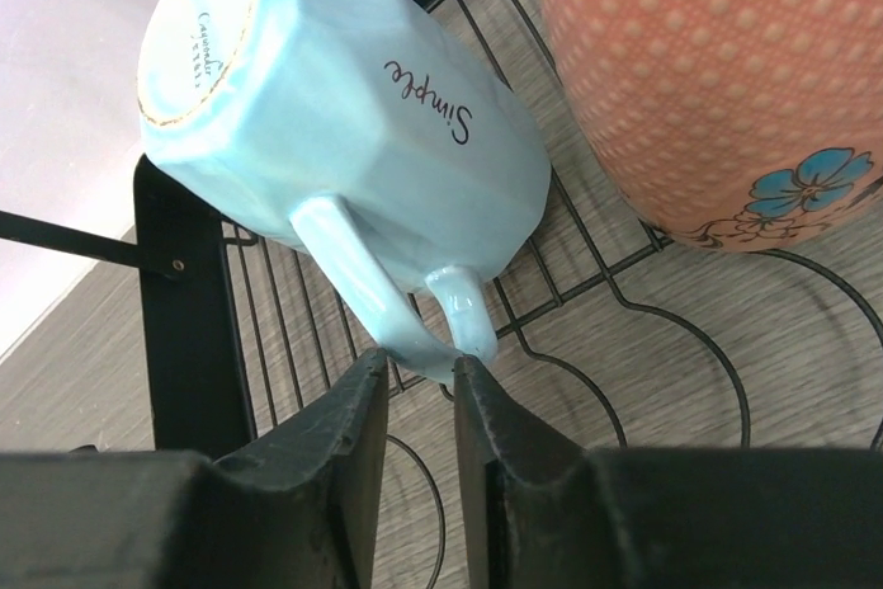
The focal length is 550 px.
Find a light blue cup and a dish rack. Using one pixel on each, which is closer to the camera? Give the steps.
Light blue cup: pixel (333, 122), depth ≈ 12.0 cm
Dish rack: pixel (258, 287), depth ≈ 30.9 cm
Compare the depths: 12.0 < 30.9
Answer: light blue cup
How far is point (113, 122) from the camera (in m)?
0.360
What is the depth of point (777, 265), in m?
0.170
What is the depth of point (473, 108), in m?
0.150
